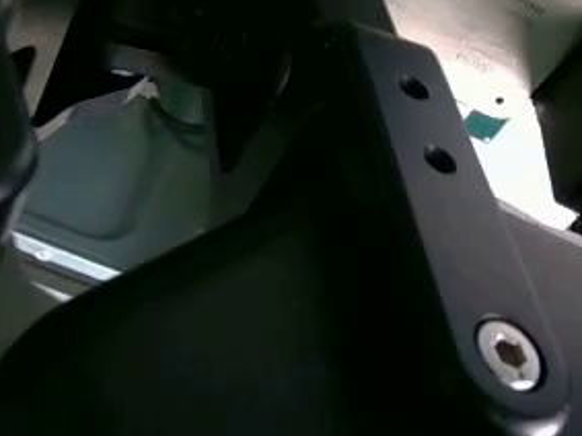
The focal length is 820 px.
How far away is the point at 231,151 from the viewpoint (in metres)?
0.110

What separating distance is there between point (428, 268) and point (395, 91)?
0.081ft

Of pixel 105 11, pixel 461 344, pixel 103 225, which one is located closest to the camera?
pixel 461 344

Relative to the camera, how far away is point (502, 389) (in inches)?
2.52

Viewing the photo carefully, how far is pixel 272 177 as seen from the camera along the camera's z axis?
0.331 feet

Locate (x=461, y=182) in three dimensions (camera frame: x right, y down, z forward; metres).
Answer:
(0.017, -0.004, 0.081)

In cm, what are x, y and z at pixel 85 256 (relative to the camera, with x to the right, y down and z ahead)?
(-6.7, 1.2, 28.7)

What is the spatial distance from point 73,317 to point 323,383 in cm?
2.1

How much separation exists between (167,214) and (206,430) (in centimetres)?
25.1

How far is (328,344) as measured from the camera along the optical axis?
7.3 centimetres

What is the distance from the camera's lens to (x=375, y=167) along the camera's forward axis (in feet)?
0.259

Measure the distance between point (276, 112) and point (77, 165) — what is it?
22.5 centimetres

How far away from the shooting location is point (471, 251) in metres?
0.074

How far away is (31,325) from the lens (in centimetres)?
7.0

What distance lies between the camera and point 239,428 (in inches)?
2.53

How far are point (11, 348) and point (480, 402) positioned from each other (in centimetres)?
3.6

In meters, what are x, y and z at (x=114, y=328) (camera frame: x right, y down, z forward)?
(-0.013, 0.008, 0.066)

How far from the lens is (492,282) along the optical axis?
72mm

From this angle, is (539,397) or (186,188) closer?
(539,397)

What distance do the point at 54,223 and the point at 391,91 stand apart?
0.225m

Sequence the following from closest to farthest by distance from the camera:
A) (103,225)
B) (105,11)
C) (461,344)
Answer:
(461,344), (105,11), (103,225)
